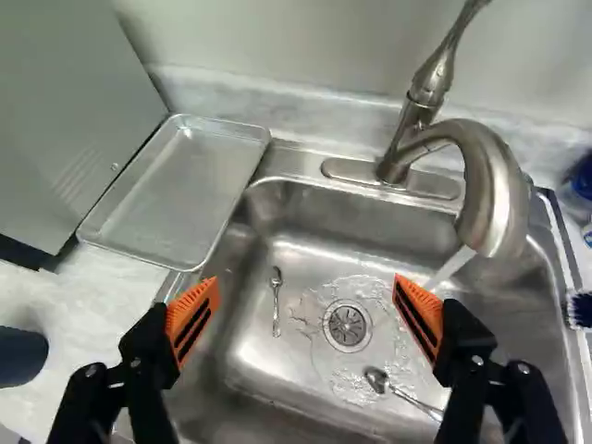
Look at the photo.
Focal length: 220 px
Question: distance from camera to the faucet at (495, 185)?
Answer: Estimated at 171 mm.

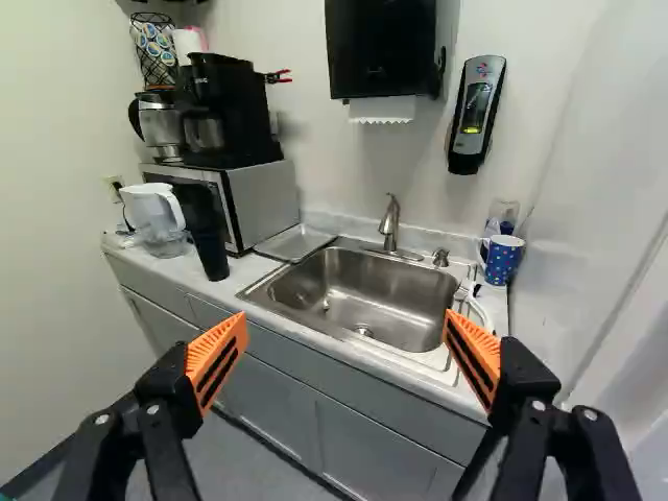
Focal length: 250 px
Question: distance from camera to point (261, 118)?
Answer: Estimated at 897 mm.

